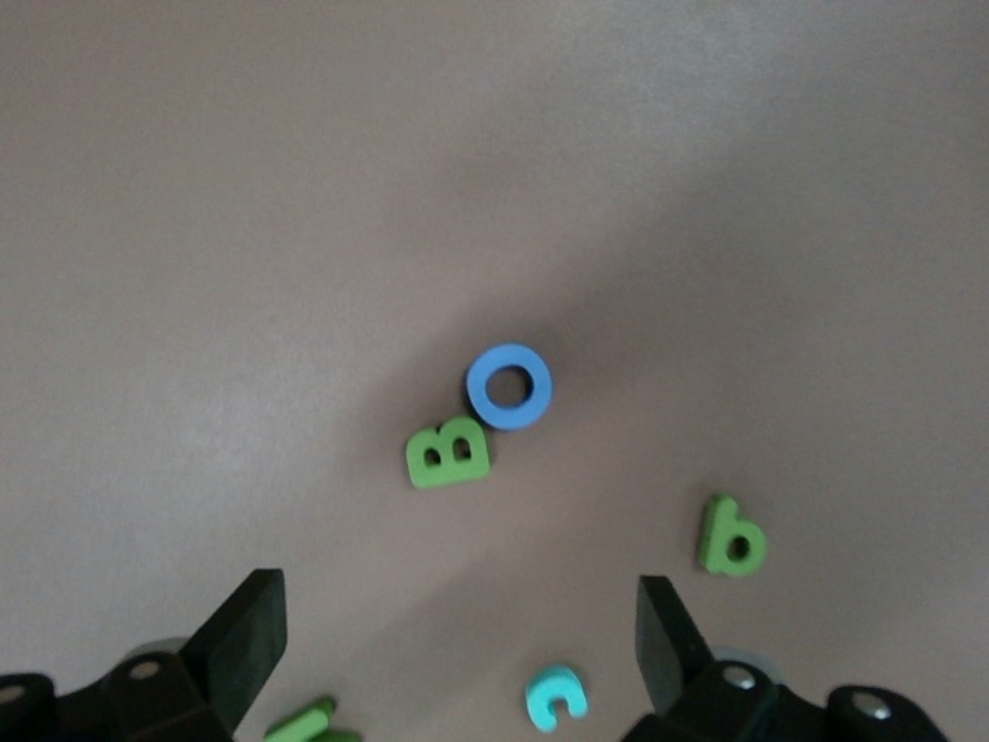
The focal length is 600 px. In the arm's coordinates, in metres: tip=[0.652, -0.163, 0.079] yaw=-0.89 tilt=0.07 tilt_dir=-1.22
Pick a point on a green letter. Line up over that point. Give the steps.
Green letter: at (435, 459)
Going straight down, the gripper lands at: (460, 507)
Offset right in the picture: about -0.009 m
Offset up in the picture: about 0.020 m
Picture right, in the arm's axes = (cos(yaw), sin(yaw)) = (cos(-0.89), sin(-0.89)) = (0.629, -0.777)
Picture up, in the arm's axes = (-sin(yaw), cos(yaw)) = (0.777, 0.629)
Move = offset right * picture right + offset up * picture up = -0.009 * (0.629, -0.777) + 0.020 * (0.777, 0.629) = (0.010, 0.020) m
New position = tip + move = (0.652, -0.163) + (0.010, 0.020) = (0.662, -0.143) m
Distance to move = sqrt(0.010^2 + 0.020^2) = 0.022 m
Lined up already (within 0.02 m)? 0.022 >= 0.02, so no
